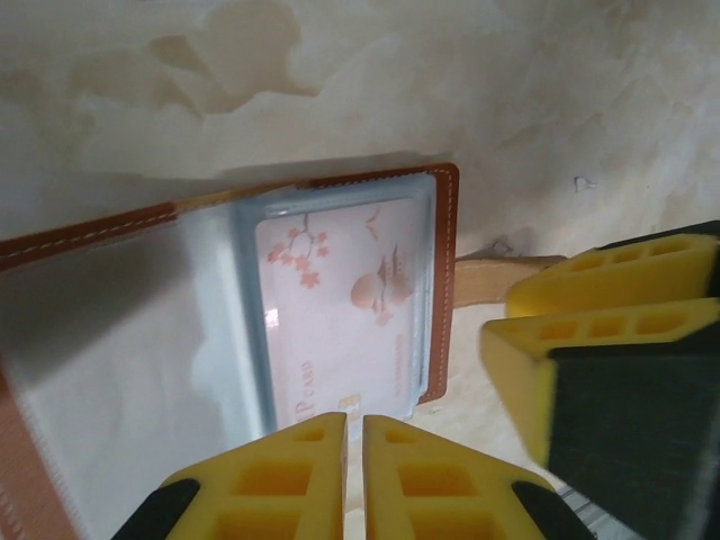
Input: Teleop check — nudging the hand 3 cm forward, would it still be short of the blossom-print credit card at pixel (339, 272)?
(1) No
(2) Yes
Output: 2
